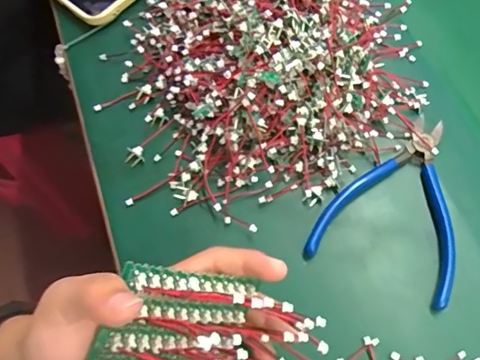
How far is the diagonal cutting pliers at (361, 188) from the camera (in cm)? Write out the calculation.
Opposite edges: (439, 121), (438, 312)
True span parallel to the image plane ≈ 14.4 cm
Span in the image = √((439 − 438)² + (312 − 121)²) = 191 px
Focal length ≈ 490 px
Distance from the camera = focal length × true span / span in the image = 490 × 14.4 / 191 = 36.9 cm
